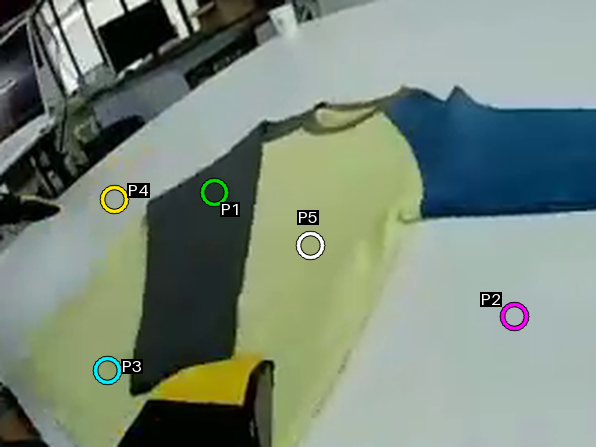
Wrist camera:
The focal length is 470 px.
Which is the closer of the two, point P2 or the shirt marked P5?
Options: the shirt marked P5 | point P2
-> point P2
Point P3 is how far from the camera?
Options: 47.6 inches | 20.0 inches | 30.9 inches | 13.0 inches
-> 13.0 inches
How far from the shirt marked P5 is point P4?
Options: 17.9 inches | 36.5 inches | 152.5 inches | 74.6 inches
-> 17.9 inches
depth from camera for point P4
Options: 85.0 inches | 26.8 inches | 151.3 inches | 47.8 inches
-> 26.8 inches
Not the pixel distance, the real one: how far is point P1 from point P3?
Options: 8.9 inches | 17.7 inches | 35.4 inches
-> 8.9 inches
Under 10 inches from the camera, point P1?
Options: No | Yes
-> No
